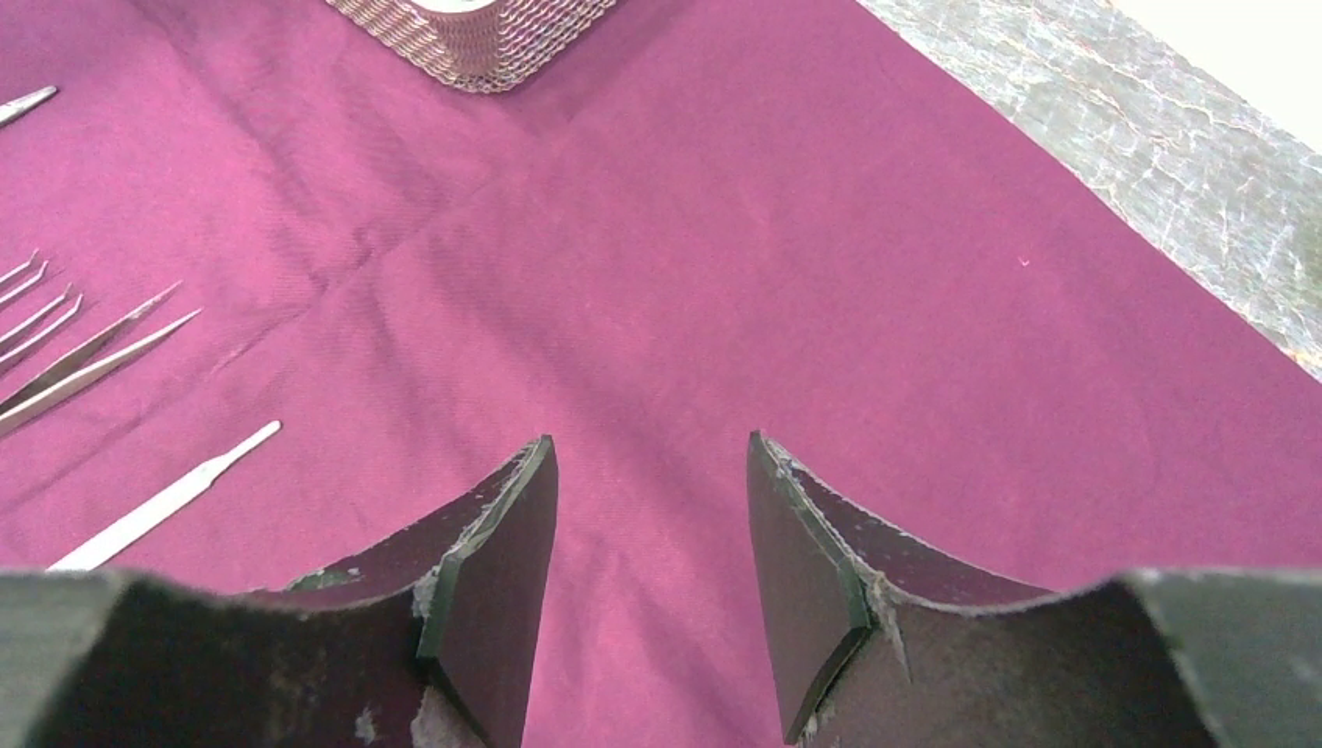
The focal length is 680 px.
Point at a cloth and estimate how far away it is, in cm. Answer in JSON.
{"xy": [700, 245], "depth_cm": 31.8}
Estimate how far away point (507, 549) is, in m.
0.098
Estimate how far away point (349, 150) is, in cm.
32.1
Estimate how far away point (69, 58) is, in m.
0.327
